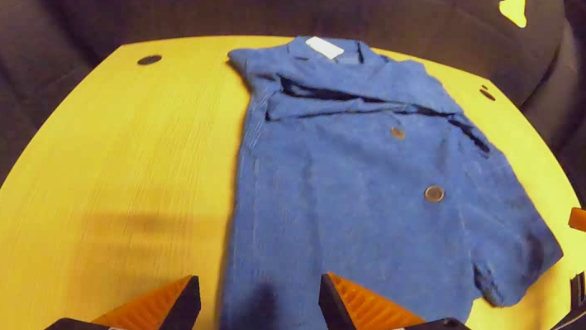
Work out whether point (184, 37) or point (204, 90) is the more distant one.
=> point (184, 37)
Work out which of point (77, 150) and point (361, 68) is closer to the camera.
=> point (77, 150)
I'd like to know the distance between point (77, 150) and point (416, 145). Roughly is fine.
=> ~46 centimeters
